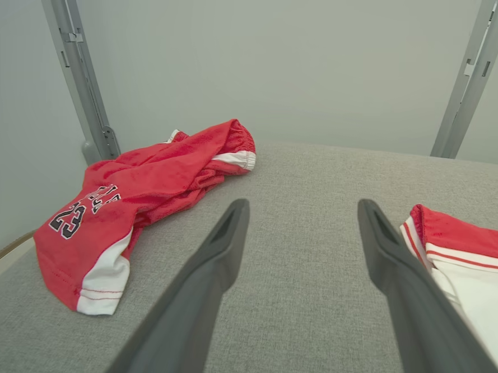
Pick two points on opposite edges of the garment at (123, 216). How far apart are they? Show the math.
Real size ≈ 23.3 cm
Edges: (51, 291), (210, 127)
Apparent size = √((210 − 51)² + (291 − 127)²) = 228 px
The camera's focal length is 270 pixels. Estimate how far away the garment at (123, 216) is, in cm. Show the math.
Distance from the camera = focal length × real size / apparent size = 270 × 23.3 / 228 = 27.6 cm
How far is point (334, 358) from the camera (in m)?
0.184
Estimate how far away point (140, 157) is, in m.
0.342
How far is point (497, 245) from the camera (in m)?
0.249
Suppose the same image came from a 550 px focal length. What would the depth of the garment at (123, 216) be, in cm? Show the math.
Distance from the camera = focal length × real size / apparent size = 550 × 23.3 / 228 = 56.2 cm
